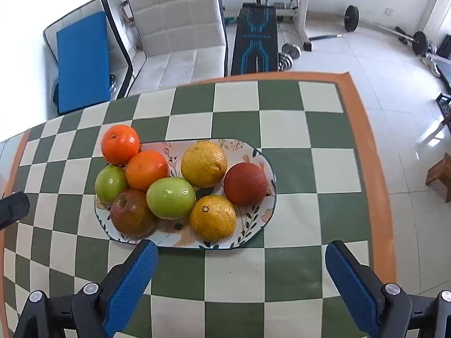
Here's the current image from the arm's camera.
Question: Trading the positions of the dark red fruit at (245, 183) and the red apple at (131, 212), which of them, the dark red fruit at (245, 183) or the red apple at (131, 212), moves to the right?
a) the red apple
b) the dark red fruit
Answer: a)

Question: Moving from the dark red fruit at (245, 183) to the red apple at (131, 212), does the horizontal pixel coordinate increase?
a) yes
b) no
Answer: b)

